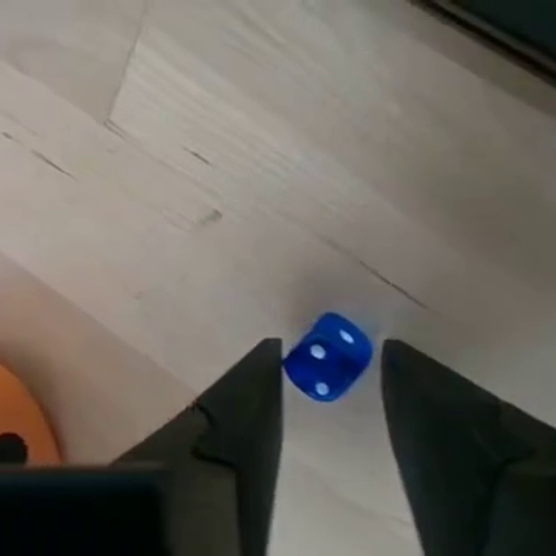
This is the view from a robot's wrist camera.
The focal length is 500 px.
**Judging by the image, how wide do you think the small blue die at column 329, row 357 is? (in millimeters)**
Somewhere near 17 mm.

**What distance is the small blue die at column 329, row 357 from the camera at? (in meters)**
It's 0.102 m away.

